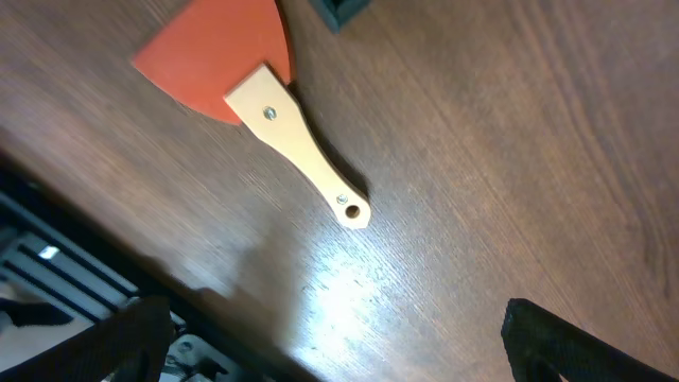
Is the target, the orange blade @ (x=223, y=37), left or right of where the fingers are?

left

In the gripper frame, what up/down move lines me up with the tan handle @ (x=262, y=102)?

3.2 centimeters up

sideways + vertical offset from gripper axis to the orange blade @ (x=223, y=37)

6.8 centimeters left, 6.9 centimeters up

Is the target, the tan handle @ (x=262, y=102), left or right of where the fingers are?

left

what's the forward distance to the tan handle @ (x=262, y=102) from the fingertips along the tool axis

14.4 centimeters

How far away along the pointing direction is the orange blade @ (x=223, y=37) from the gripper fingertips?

14.9 centimeters

